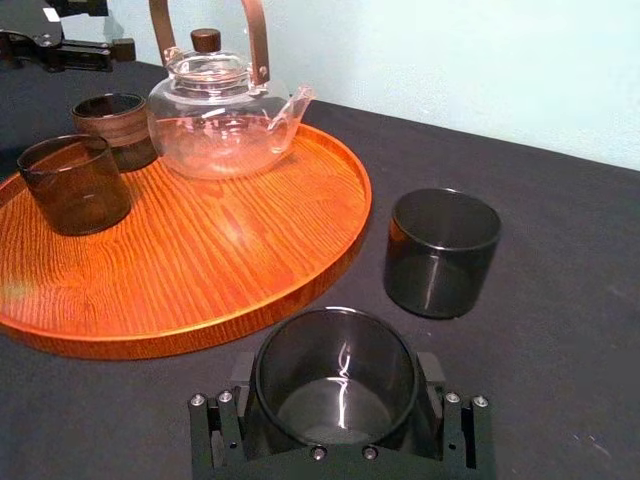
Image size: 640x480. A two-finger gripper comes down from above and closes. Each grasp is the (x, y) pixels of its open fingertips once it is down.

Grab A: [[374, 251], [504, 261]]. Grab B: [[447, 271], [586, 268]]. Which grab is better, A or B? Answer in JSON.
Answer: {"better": "A", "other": "slips"}

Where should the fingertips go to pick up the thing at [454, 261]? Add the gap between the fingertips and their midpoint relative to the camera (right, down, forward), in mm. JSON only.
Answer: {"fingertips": [[371, 238], [507, 269]], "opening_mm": 88, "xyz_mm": [75, 5, 257]}

